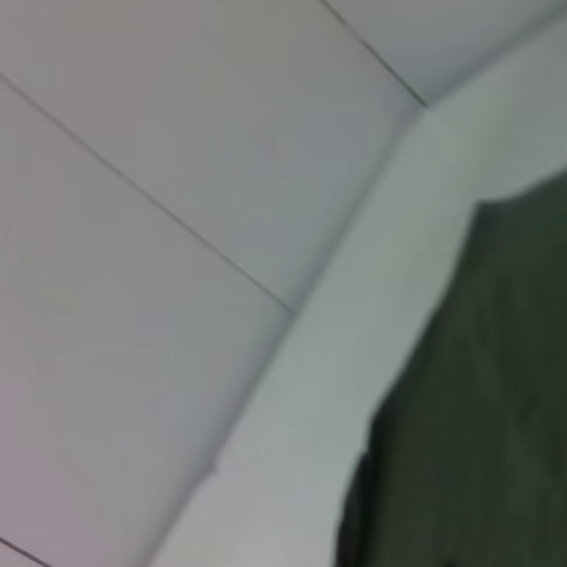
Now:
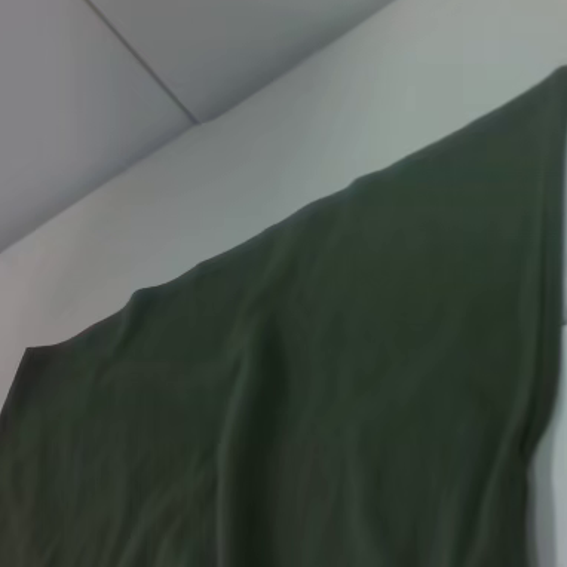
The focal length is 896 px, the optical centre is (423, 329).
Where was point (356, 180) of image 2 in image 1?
out of view
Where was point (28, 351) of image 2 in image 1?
[477, 204]
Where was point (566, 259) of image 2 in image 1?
out of view
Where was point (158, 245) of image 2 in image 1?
out of view
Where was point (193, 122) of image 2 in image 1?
out of view
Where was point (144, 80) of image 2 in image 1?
out of view
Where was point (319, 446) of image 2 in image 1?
out of view
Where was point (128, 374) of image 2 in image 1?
out of view
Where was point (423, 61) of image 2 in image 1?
out of view
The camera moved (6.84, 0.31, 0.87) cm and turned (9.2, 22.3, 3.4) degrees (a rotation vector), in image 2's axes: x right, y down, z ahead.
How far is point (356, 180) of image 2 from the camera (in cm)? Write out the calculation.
In image 1: out of view, so can't triangulate
Depth by eye ≈ 64.4 cm
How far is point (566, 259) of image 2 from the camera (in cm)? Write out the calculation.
In image 1: out of view, so can't triangulate
Depth by eye ≈ 42.3 cm
